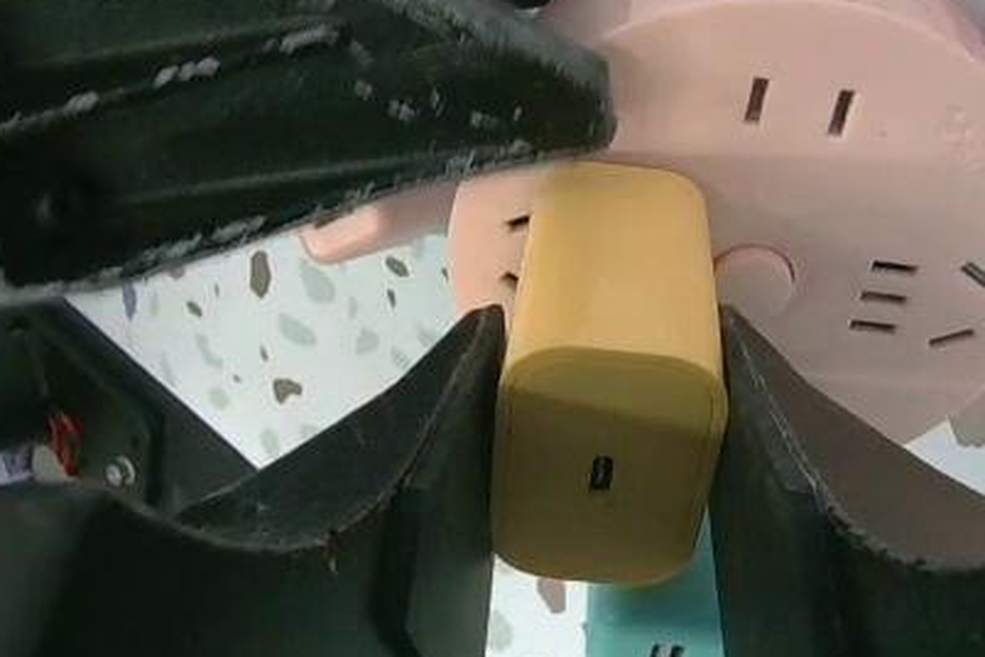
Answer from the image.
**With a gradient filter shading the lower part of the frame, which of the teal square plastic plug at (655, 638) or the yellow plug at (611, 408) receives heavier shading?
1) the yellow plug 2) the teal square plastic plug**
2) the teal square plastic plug

**Turning the photo upside down by spinning it 180 degrees, on which side would the teal square plastic plug at (655, 638) appear, right or left?
1) left 2) right**
1) left

**Would turning the camera to the right make the teal square plastic plug at (655, 638) drift toward the edge of the frame?
1) yes 2) no**
2) no

